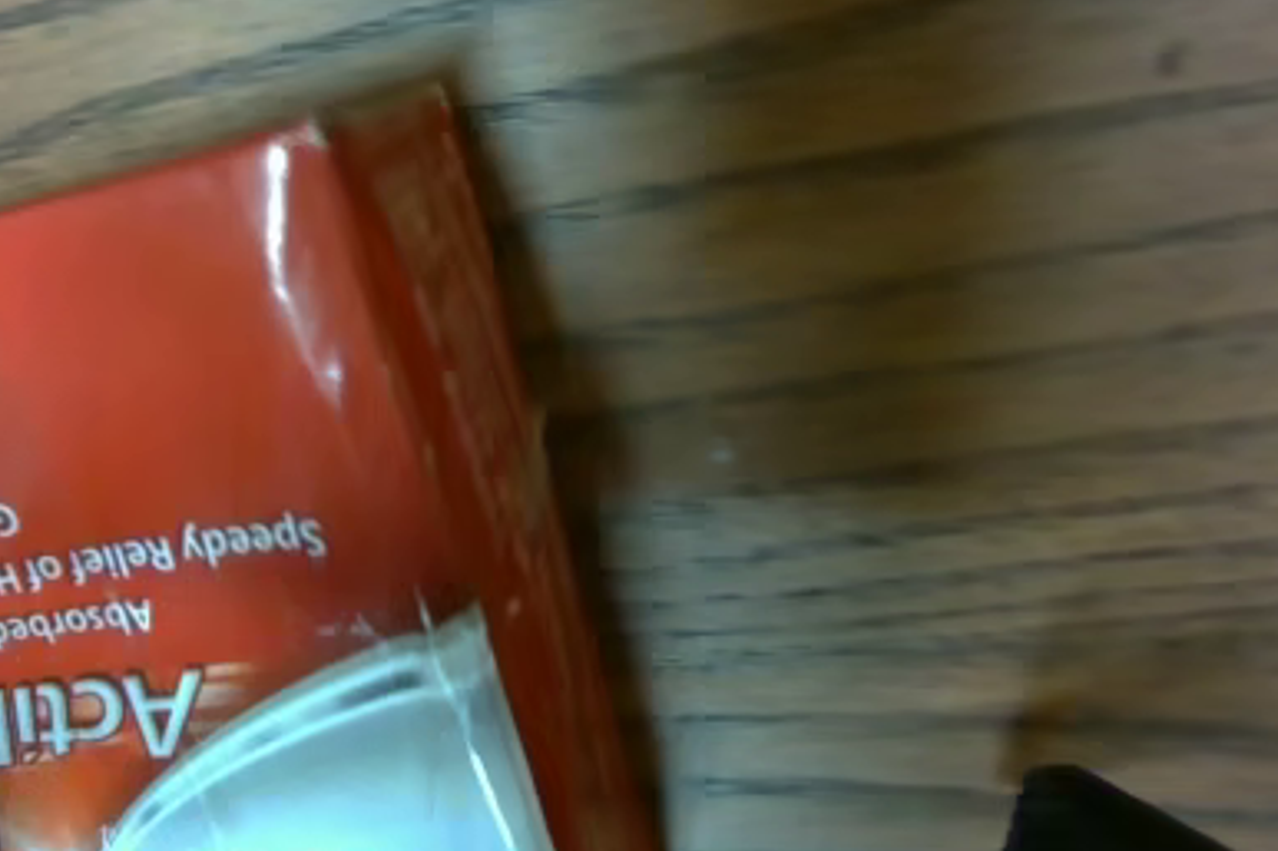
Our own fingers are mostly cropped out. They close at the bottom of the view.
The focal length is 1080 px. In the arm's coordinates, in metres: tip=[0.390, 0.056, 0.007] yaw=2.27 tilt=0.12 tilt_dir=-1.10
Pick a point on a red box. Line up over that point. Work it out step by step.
Red box: at (54, 491)
Where the gripper would land: (481, 827)
Offset right in the picture ≈ -0.035 m
Offset up in the picture ≈ 0.032 m
Picture right, in the arm's axes = (cos(yaw), sin(yaw)) = (cos(2.27), sin(2.27)) = (-0.644, 0.765)
Picture up, in the arm's axes = (-sin(yaw), cos(yaw)) = (-0.765, -0.644)
Move = offset right × picture right + offset up × picture up = -0.035 × (-0.644, 0.765) + 0.032 × (-0.765, -0.644) = (-0.002, -0.047) m
Goal = tip + move = (0.390, 0.056) + (-0.002, -0.047) = (0.388, 0.009) m
Distance to move = √((-0.002)² + (-0.047)²) = 0.047 m
Lined up already (within 0.02 m)? 0.047 ≥ 0.02, so no
